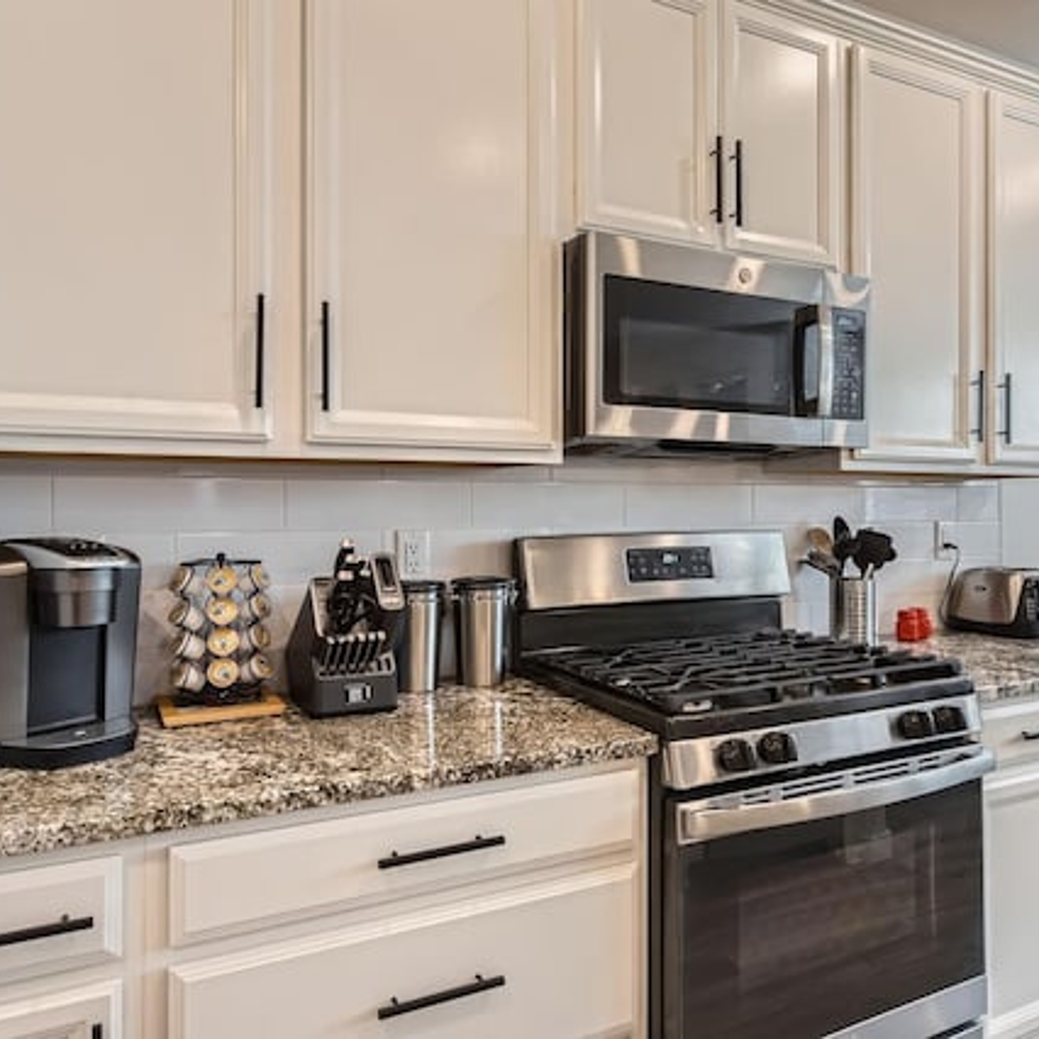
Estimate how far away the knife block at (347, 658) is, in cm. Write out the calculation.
Endpoints: (325, 577), (325, 717)
Actual size ≈ 26.0 cm
Apparent size = 717 − 577 = 140 px
Focal length ≈ 890 px
Distance from the camera = focal length × actual size ÷ apparent size = 890 × 26.0 ÷ 140 = 165.3 cm
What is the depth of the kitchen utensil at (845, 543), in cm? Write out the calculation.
Endpoints: (842, 517), (844, 571)
Actual size ≈ 14.8 cm
Apparent size = √((844 − 842)² + (571 − 517)²) = 54 px
Distance from the camera = focal length × actual size ÷ apparent size = 890 × 14.8 ÷ 54 = 243.9 cm
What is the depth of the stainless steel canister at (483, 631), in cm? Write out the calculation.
Endpoints: (483, 576), (483, 687)
Actual size ≈ 23.6 cm
Apparent size = 687 − 576 = 111 px
Distance from the camera = focal length × actual size ÷ apparent size = 890 × 23.6 ÷ 111 = 189.2 cm
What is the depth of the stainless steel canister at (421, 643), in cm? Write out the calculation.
Endpoints: (425, 579), (417, 694)
Actual size ≈ 23.6 cm
Apparent size = √((425 − 417)² + (694 − 579)²) = 115 px
Distance from the camera = focal length × actual size ÷ apparent size = 890 × 23.6 ÷ 115 = 182.6 cm
